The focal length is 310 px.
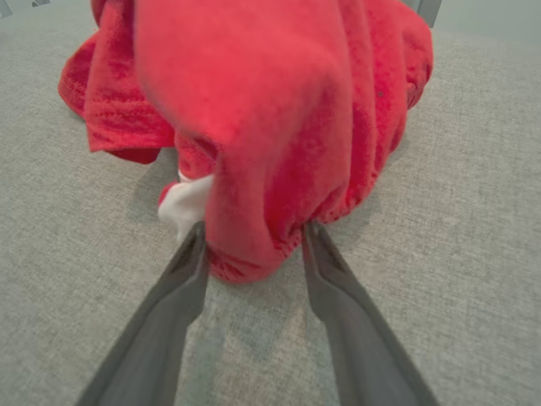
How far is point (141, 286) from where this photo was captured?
0.407 ft

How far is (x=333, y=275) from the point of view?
0.084 m

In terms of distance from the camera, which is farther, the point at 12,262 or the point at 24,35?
the point at 24,35

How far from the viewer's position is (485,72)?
222 mm

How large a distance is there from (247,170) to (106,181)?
123mm

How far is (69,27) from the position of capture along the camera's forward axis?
0.321m

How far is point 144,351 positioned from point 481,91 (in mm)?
235

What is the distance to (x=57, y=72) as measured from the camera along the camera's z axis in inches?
9.56

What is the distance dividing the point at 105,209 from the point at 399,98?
5.47 inches

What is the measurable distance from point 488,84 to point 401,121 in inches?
5.42

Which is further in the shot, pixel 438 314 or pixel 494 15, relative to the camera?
pixel 494 15

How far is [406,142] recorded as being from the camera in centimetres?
17.0

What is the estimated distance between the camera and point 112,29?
0.104m

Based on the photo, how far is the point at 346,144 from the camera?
0.085 meters

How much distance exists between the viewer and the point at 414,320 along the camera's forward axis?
0.370 feet

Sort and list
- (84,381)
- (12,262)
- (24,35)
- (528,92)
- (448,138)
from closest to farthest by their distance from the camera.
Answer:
(84,381)
(12,262)
(448,138)
(528,92)
(24,35)

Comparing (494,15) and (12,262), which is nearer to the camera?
(12,262)

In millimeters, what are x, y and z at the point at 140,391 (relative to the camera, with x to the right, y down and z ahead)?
(-26, 37, 58)

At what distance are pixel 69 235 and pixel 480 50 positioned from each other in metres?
0.312

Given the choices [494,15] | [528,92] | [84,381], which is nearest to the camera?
[84,381]

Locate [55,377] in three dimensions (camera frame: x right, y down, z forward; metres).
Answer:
(-0.080, 0.065, 0.106)

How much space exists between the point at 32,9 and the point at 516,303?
0.613m

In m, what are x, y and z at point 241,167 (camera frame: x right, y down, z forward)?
(-0.007, -0.008, 0.070)
